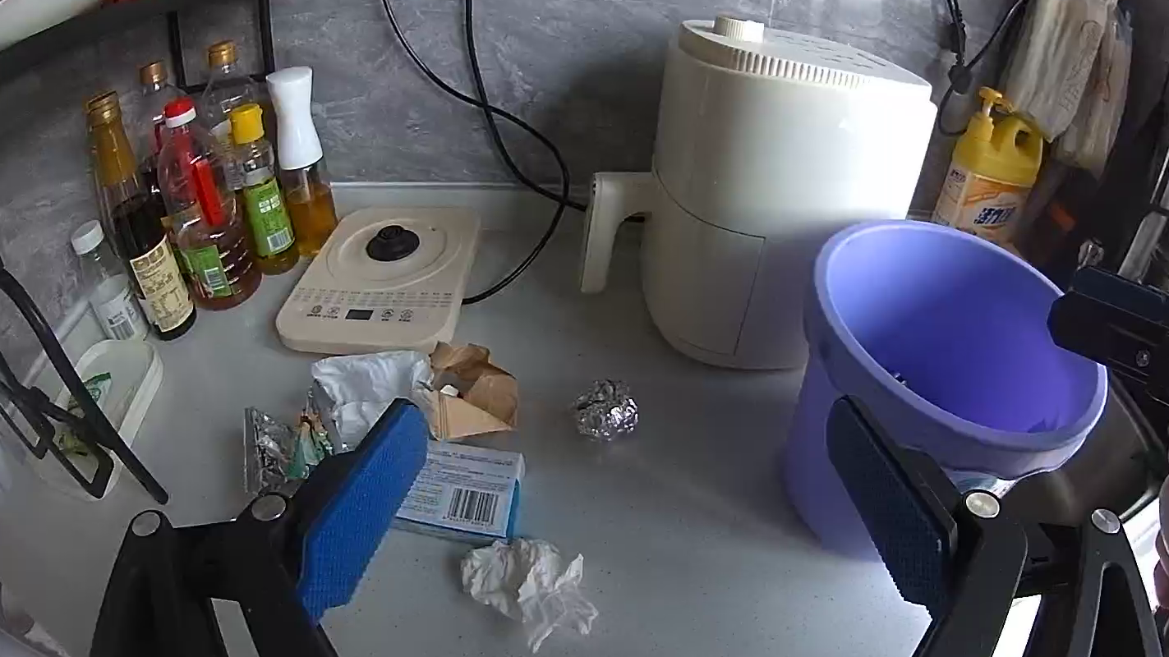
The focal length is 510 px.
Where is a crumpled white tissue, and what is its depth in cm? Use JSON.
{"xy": [531, 585], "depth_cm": 24.4}
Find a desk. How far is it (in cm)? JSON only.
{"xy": [707, 639], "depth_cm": 22.9}
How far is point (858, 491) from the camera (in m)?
0.089
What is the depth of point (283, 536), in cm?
5.8
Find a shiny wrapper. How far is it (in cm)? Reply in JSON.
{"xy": [276, 450], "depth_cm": 25.1}
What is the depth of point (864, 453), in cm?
9.0
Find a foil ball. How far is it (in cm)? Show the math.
Pixel: (606, 411)
Opposite edges: (574, 417), (636, 403)
Apparent size = √((636 − 574)² + (417 − 403)²) = 64 px
True size ≈ 4.3 cm
Distance from the camera = focal length × true size / apparent size = 510 × 4.3 / 64 = 34.3 cm
